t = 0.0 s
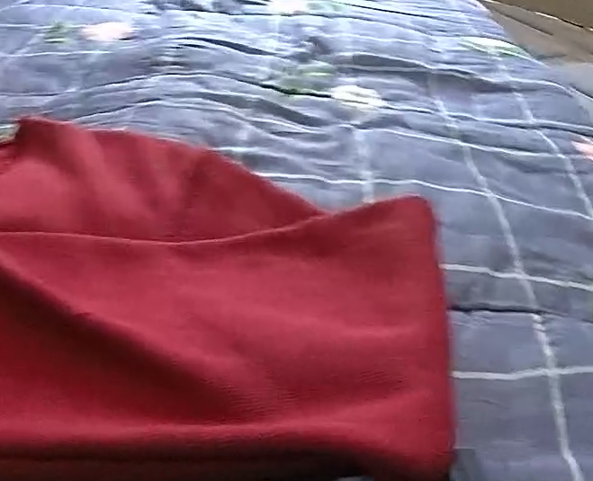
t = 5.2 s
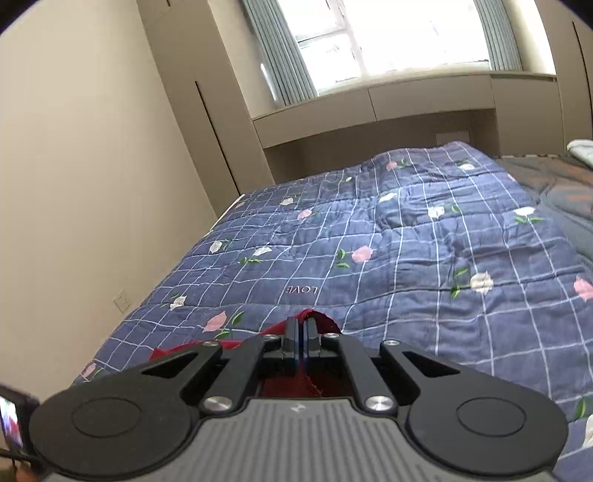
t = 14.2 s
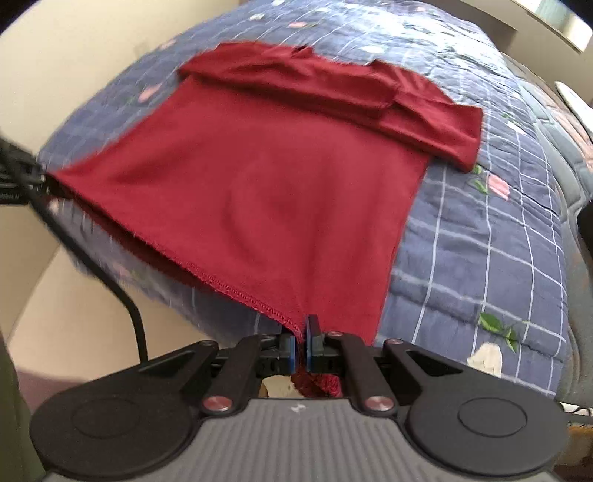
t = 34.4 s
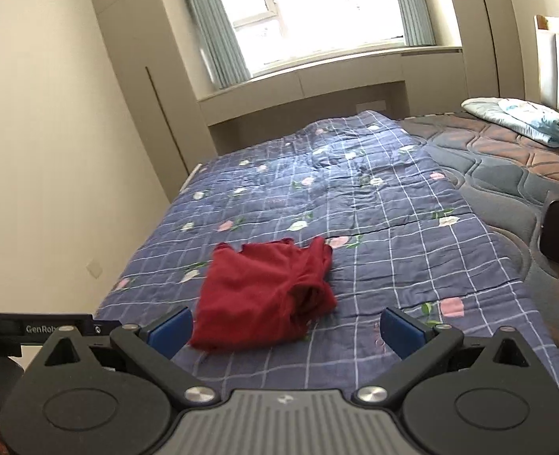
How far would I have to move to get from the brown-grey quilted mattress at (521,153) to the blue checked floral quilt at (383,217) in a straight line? 66.5 centimetres
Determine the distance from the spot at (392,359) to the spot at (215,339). 27.0 centimetres
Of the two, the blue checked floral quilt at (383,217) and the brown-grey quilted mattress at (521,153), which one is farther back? the brown-grey quilted mattress
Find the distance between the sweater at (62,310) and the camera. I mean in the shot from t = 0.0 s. 19.6 centimetres
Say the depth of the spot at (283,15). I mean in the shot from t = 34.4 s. 200.5 centimetres
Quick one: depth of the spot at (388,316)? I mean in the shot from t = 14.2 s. 22.3 centimetres
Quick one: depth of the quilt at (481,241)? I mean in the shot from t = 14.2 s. 25.7 centimetres
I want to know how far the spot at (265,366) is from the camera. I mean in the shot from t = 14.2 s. 8.9 centimetres
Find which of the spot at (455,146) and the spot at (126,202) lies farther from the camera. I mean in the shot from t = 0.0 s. the spot at (455,146)
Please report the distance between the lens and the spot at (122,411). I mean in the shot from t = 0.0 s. 17.3 centimetres
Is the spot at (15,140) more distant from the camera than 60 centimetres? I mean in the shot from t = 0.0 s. no
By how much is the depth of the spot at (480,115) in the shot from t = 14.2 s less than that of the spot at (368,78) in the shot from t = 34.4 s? 130.9 centimetres
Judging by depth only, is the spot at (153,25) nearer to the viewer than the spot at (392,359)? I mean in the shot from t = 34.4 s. no
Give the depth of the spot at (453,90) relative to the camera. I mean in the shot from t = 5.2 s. 102.3 centimetres
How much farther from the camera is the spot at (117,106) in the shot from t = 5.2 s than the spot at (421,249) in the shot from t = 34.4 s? 63.7 centimetres
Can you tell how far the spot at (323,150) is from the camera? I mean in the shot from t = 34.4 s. 108.6 centimetres
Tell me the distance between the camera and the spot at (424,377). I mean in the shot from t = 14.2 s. 6.4 centimetres
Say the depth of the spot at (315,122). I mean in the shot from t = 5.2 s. 137.4 centimetres
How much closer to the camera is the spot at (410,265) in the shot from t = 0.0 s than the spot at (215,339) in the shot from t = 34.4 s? 21.3 centimetres
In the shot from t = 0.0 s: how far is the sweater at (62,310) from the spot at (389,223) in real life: 11.8 centimetres
